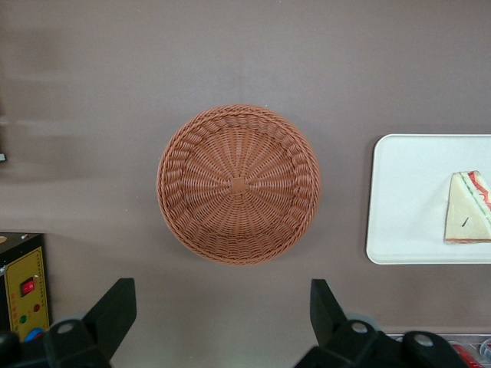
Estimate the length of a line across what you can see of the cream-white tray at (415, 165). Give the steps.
Actual span ≈ 26.5 cm
Edges: (428, 135), (428, 263)
Span in pixels = 263 - 135 = 128 px
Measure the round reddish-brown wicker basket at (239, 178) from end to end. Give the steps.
Actual span ≈ 29.0 cm
Edges: (156, 185), (319, 185)
Span in pixels = 319 - 156 = 163 px
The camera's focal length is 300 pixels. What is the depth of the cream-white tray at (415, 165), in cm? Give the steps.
Depth = focal length * actual span / span in pixels = 300 * 26.5 / 128 = 62.1 cm
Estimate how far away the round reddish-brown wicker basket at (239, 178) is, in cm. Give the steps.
Depth = focal length * actual span / span in pixels = 300 * 29.0 / 163 = 53.4 cm
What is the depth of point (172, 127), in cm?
56.5
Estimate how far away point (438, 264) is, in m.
0.623
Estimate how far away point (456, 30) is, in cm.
54.1
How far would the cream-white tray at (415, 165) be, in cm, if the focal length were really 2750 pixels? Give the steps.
Depth = focal length * actual span / span in pixels = 2750 * 26.5 / 128 = 569.3 cm
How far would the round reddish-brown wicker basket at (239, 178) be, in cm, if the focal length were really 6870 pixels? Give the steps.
Depth = focal length * actual span / span in pixels = 6870 * 29.0 / 163 = 1222.3 cm
